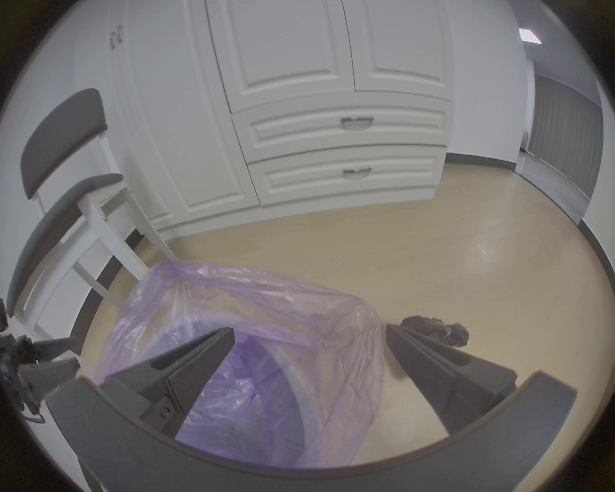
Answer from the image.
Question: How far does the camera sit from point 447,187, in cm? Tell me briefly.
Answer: The depth of point 447,187 is 73.7 cm.

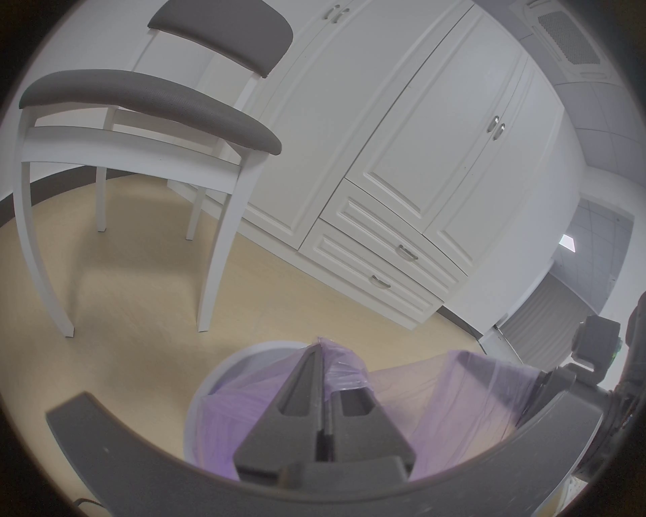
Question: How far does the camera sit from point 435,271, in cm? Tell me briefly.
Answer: The depth of point 435,271 is 73.0 cm.

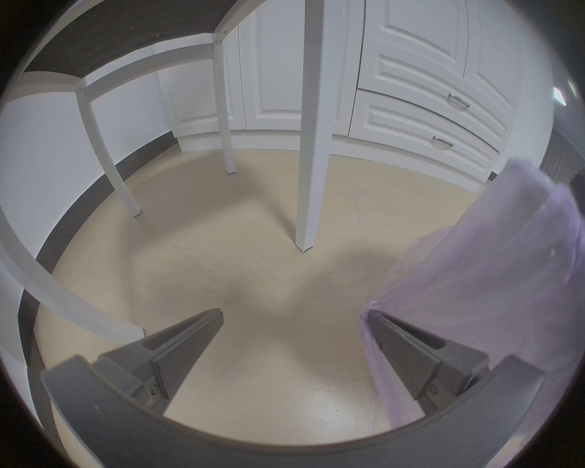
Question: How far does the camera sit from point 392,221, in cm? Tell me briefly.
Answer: The depth of point 392,221 is 34.6 cm.

